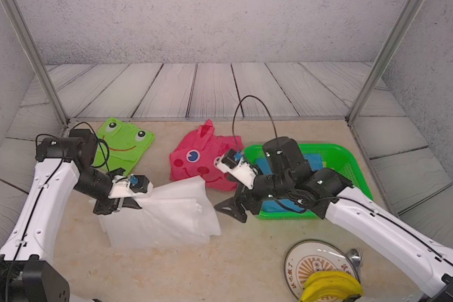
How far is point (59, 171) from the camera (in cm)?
51.4
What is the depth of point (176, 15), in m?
0.949
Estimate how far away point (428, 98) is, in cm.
87.2
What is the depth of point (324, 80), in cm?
113.4
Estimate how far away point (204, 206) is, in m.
0.716
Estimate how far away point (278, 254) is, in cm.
87.8
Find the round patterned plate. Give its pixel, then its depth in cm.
(305, 258), 86.5 cm
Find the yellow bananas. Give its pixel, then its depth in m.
(332, 281), 0.759 m
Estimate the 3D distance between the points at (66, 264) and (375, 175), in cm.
108.5
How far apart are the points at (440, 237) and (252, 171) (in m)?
0.594
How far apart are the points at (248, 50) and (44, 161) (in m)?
0.765
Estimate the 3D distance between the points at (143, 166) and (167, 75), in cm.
34.4
